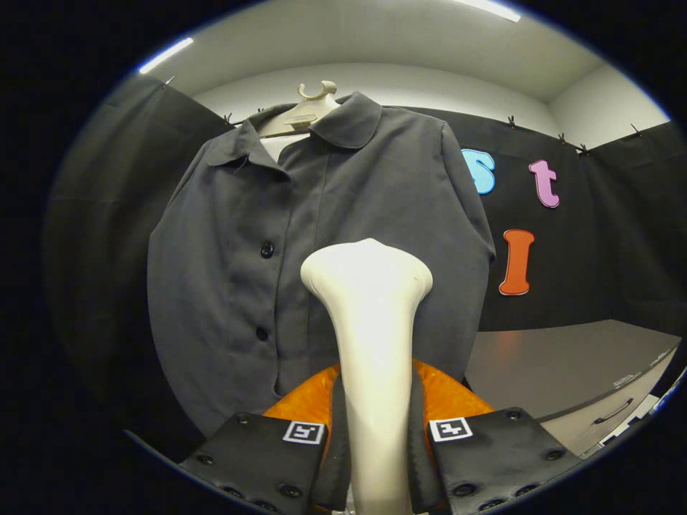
which farther the desk near (559, 365) vs the steamer near (373, 343) = desk
estimated depth of pixel (525, 157) (centimetres) = 83.5
spatial distance the steamer near (373, 343) to the shirt near (237, 286) (centimetres) = 18.5
est. distance the desk near (559, 365) to pixel (525, 157) (centimetres) = 118.4
range pixel (377, 141) to pixel (343, 393) (centimetres) = 28.1
